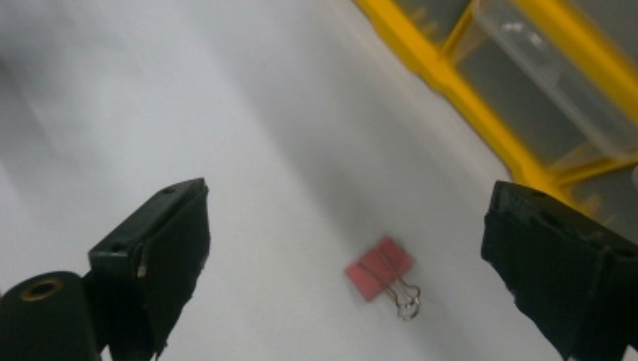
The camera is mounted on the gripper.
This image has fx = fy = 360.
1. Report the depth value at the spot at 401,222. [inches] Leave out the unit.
10.6
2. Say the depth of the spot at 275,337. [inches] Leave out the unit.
9.9
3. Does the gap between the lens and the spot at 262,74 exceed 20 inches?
no
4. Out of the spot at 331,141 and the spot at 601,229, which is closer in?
spot at 601,229
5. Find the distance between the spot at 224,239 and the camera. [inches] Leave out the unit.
10.5
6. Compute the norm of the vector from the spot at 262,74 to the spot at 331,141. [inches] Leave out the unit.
3.2
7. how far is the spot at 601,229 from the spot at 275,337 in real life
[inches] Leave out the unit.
8.8
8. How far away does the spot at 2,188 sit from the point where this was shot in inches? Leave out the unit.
10.7
